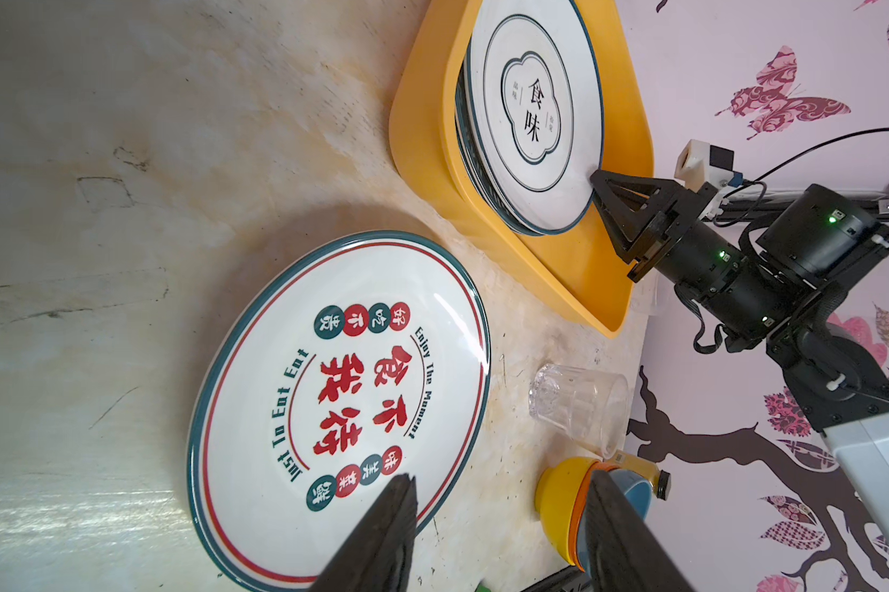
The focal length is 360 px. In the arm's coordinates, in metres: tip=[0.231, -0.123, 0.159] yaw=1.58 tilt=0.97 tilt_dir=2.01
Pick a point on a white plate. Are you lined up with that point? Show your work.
White plate: pixel (304, 431)
Where the gripper would land if lowered vertically: (266, 382)
Error right in the picture ≈ 0.019 m
Error up in the picture ≈ -0.032 m
Picture right, in the arm's axes = (cos(yaw), sin(yaw)) = (cos(1.58), sin(1.58)) = (-0.009, 1.000)
Picture up, in the arm's axes = (-sin(yaw), cos(yaw)) = (-1.000, -0.009)
Move = error right * picture right + error up * picture up = 0.019 * (-0.009, 1.000) + (-0.032) * (-1.000, -0.009) = (0.032, 0.019) m
Target = tip + move = (0.231, -0.123) + (0.032, 0.019) = (0.263, -0.104) m
Distance to move = sqrt(0.032^2 + 0.019^2) = 0.037 m
Lined up (within 0.02 m)? 0.037 >= 0.02, so no
